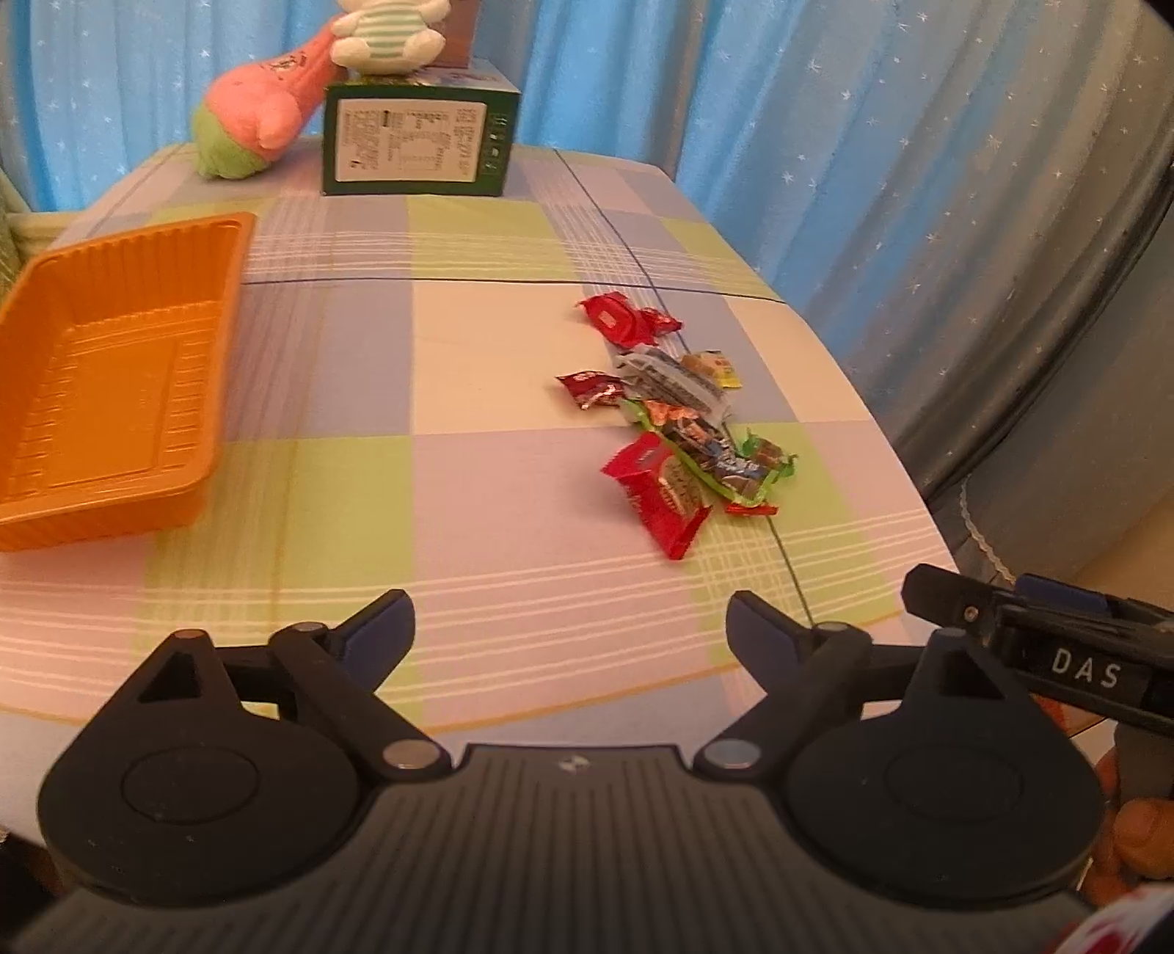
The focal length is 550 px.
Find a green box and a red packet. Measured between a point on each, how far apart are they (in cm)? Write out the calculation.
Green box: pixel (434, 130), depth ≈ 47.6 cm
Red packet: pixel (662, 492), depth ≈ 29.1 cm
Offset in the image plane ≈ 40.5 cm
Depth offset = 47.6 - 29.1 = 18.5 cm
Straight-line distance = √(offset in the image plane² + depth offset²) = √(40.5² + 18.5²) = 44.5 cm
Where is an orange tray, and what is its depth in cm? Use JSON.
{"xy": [116, 332], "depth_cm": 30.6}
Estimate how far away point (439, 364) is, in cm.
36.3
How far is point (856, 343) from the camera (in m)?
1.079
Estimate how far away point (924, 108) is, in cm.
66.3
